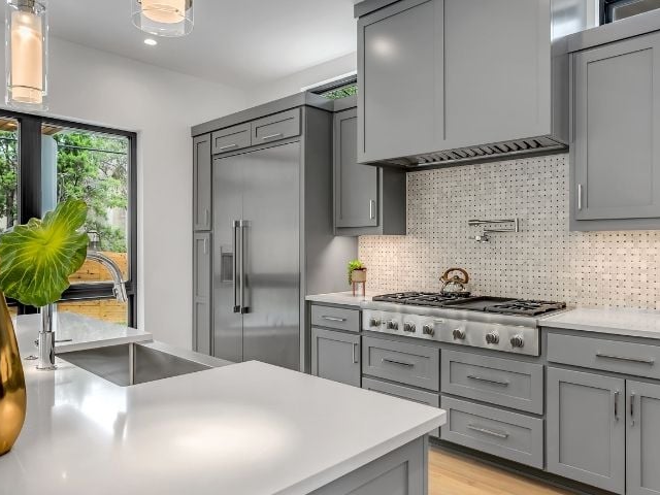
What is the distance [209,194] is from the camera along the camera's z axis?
180 inches

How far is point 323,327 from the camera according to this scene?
141 inches

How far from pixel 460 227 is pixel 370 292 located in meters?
0.86

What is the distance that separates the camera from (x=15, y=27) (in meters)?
1.50

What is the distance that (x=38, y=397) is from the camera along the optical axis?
1261mm

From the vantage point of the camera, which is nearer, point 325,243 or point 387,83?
point 387,83

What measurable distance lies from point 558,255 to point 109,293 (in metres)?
3.54

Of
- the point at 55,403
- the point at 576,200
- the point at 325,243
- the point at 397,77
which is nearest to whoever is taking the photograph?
the point at 55,403

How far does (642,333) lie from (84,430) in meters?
2.19

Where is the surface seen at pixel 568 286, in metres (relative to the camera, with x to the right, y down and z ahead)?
(1.41, 0.23, 3.00)

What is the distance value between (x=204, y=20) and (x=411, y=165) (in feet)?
5.89

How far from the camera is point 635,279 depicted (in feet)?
8.98

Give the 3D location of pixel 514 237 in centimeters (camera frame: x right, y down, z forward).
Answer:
(117, -6, 322)

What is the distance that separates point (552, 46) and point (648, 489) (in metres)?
2.10

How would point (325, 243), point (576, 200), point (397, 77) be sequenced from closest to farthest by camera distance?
point (576, 200), point (397, 77), point (325, 243)

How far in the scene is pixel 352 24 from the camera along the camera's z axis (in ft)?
12.1

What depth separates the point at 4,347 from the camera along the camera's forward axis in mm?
876

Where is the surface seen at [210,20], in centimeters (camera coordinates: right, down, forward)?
(-84, -161, 362)

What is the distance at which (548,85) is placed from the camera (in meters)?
2.52

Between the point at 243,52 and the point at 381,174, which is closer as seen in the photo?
the point at 381,174

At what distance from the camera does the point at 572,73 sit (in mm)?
2650

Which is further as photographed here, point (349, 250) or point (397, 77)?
point (349, 250)

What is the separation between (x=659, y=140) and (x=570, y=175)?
0.43 metres
